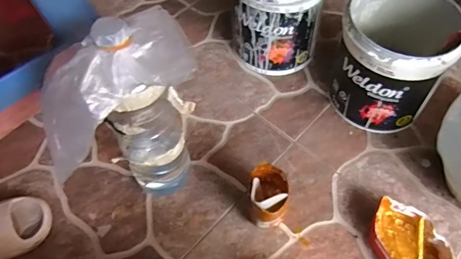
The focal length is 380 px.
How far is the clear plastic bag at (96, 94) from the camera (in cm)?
38.4
